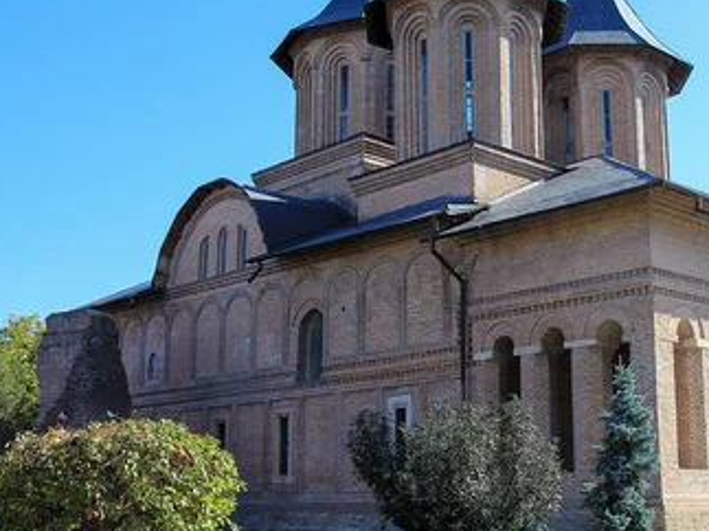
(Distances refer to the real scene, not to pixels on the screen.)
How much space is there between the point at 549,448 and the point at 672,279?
351cm

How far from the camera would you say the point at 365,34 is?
26.7m

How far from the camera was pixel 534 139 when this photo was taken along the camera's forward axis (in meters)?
22.7

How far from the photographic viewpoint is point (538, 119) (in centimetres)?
2290

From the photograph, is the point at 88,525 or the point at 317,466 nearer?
the point at 88,525

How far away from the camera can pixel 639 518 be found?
15.2 metres

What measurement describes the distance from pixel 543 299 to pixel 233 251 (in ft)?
28.0

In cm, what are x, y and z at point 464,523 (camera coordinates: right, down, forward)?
(141, 329, 1454)

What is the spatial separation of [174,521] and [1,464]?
5.20 feet

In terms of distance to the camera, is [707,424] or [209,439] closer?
[209,439]

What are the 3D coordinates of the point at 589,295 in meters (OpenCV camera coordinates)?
(3.62, 0.46, 17.25)

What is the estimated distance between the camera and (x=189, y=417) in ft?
81.8

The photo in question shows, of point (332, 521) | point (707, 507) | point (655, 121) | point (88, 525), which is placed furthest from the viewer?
point (655, 121)

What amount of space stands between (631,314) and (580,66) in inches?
441

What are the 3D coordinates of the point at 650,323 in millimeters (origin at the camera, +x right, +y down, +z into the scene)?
(4337, 861, 16311)

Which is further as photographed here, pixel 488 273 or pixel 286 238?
pixel 286 238

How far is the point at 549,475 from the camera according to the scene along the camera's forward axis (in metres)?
14.7

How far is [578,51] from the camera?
26.2 metres

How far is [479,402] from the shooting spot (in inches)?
725

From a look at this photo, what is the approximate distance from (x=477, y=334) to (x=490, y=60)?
6.38 metres

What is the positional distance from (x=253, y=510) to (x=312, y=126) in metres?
9.28

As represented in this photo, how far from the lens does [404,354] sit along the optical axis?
1997 cm

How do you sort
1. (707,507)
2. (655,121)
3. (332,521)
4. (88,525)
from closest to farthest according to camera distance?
(88,525) → (707,507) → (332,521) → (655,121)
